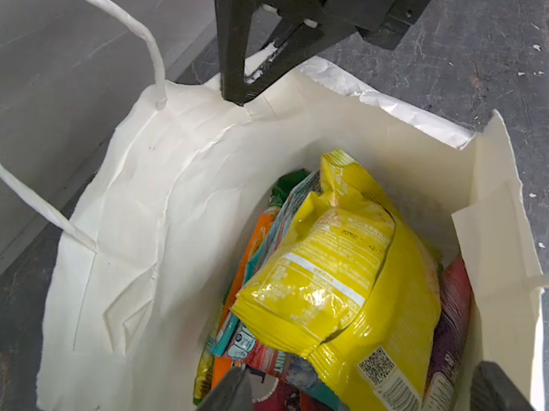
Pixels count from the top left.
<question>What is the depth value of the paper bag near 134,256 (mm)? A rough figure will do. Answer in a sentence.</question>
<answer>Relative to the camera, the paper bag near 134,256 sits at a depth of 222mm.</answer>
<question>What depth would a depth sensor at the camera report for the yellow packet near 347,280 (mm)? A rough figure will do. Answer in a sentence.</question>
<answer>The yellow packet near 347,280 lies at roughly 223mm from the camera.</answer>
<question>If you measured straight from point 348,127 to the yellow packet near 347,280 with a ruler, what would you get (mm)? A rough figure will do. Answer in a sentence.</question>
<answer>Point 348,127 and the yellow packet near 347,280 sit about 91mm from each other.</answer>
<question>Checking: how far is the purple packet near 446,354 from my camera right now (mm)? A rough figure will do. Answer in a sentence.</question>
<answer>The depth of the purple packet near 446,354 is 242mm.</answer>
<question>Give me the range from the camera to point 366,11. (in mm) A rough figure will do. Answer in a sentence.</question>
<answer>Point 366,11 has a depth from the camera of 140mm.</answer>
